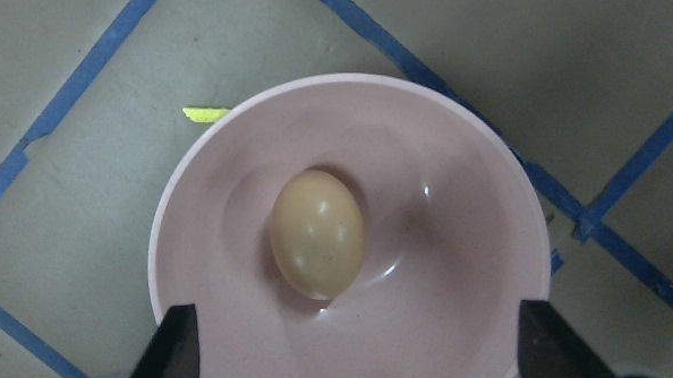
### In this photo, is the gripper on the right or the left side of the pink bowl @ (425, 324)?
left

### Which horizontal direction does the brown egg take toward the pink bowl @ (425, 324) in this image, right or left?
right

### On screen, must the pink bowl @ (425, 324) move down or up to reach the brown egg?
up

